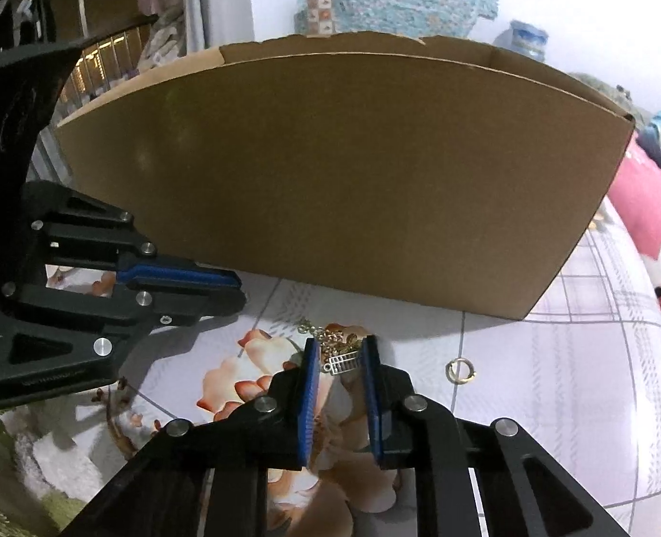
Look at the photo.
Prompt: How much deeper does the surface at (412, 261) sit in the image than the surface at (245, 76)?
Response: Around 1.8in

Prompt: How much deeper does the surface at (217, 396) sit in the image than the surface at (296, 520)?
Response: Around 1.4in

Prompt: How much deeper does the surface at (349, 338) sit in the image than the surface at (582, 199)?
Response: Around 2.4in

